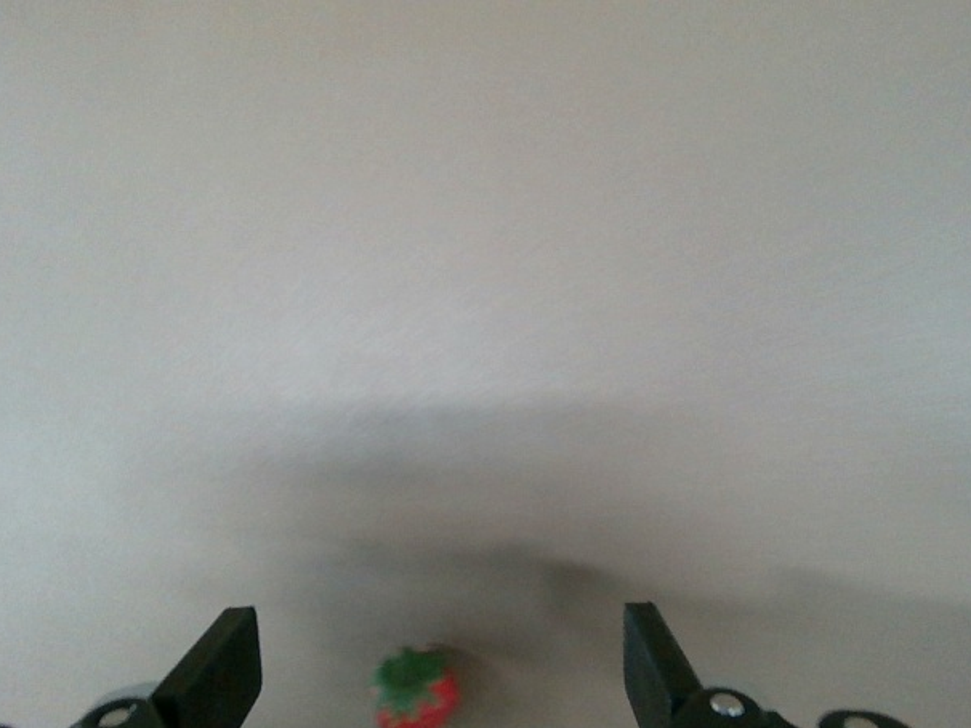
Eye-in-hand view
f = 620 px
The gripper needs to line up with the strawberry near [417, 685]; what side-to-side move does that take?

Left by 1.3 cm.

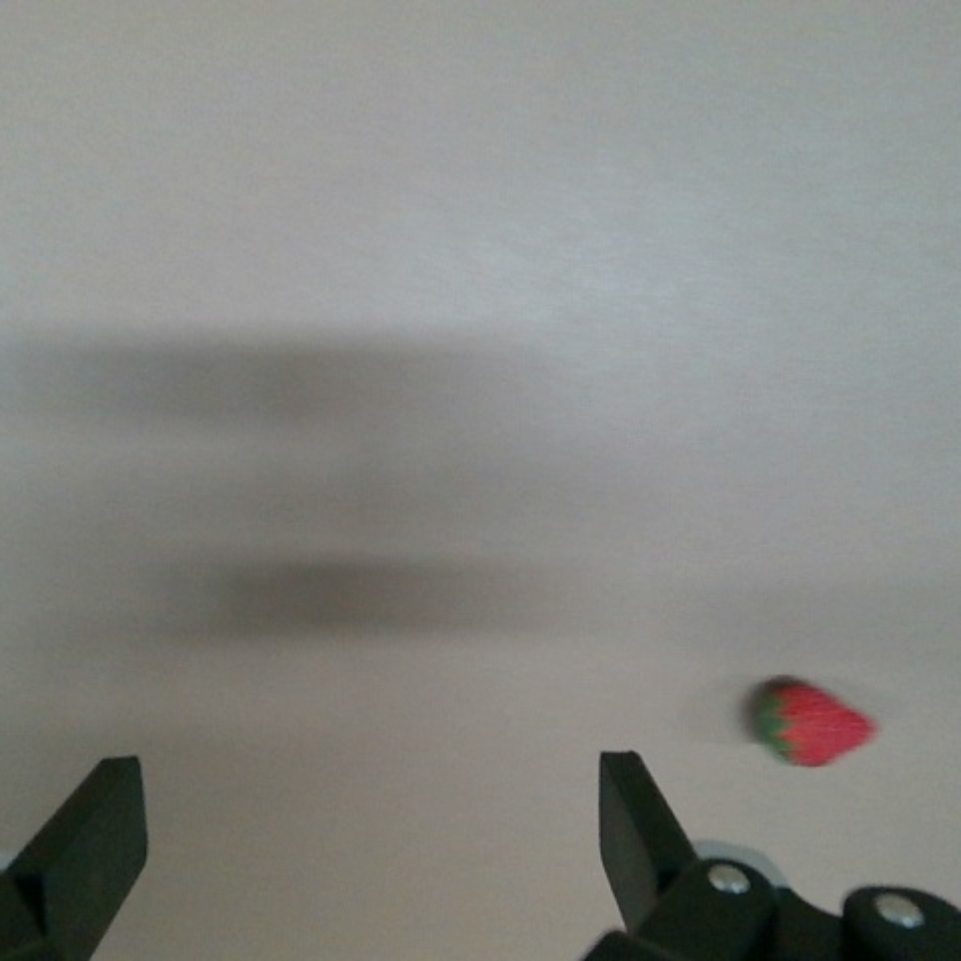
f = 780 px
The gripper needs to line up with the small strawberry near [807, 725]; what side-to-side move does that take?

Right by 16.4 cm.

